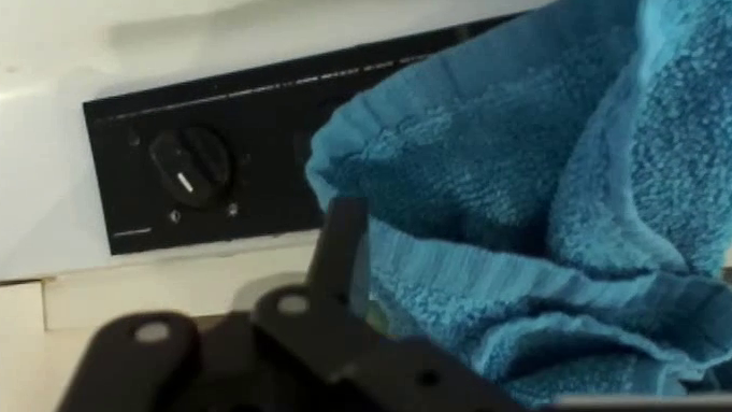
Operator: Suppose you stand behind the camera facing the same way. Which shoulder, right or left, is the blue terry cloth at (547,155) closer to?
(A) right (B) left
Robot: A
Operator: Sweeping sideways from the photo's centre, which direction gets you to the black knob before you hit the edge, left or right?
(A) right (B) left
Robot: B
